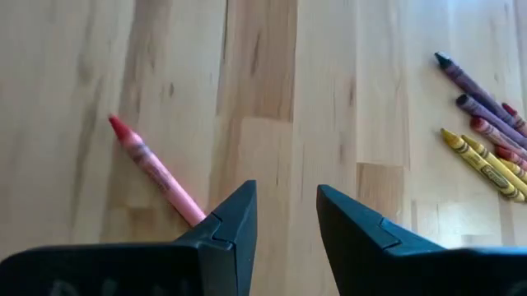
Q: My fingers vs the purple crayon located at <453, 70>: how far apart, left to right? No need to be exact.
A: 13 cm right
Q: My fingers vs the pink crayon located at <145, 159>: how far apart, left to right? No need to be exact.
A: 7 cm left
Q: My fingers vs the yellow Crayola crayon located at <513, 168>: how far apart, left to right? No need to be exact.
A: 18 cm right
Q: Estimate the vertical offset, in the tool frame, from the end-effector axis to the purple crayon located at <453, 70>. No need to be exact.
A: 4 cm up
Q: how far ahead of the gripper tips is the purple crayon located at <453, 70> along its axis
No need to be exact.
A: approximately 11 cm
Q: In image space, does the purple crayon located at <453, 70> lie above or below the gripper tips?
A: above
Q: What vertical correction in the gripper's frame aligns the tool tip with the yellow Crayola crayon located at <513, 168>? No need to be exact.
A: 3 cm down
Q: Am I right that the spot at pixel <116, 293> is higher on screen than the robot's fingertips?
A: no
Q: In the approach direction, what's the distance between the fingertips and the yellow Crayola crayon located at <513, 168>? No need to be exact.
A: approximately 9 cm
